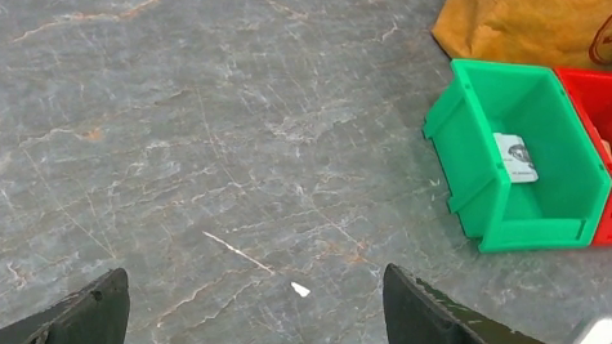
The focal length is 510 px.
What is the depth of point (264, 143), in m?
0.48
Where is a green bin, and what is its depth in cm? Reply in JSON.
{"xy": [553, 211], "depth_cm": 50.4}
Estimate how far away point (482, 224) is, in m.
0.46
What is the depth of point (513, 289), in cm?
46.9
